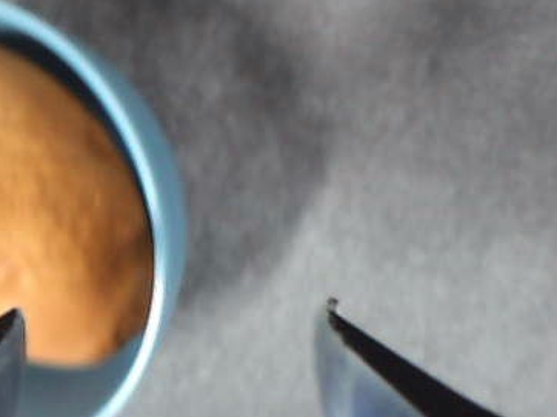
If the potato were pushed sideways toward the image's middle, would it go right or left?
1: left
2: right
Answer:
2
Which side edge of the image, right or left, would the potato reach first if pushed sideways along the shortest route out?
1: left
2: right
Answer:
1
